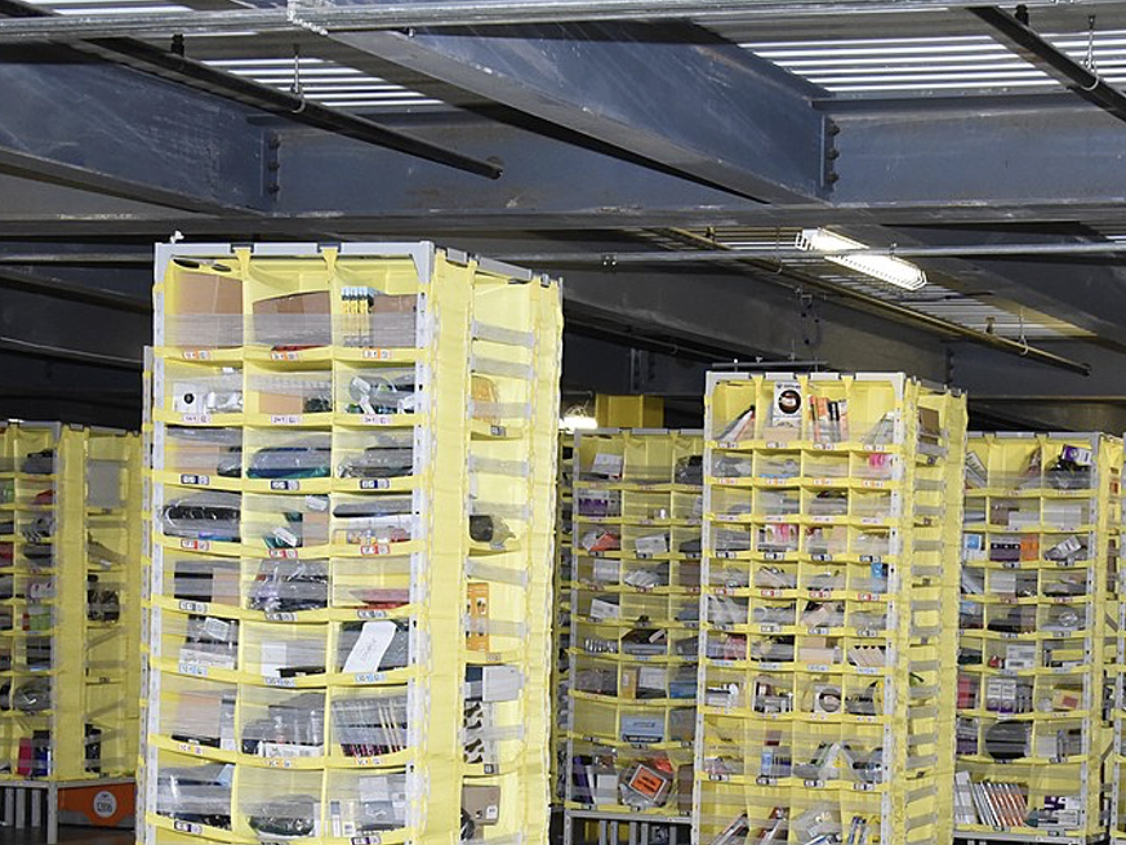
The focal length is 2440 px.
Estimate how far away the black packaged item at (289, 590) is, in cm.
935.9
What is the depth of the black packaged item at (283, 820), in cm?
939.1
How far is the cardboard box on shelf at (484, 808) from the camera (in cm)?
973.4
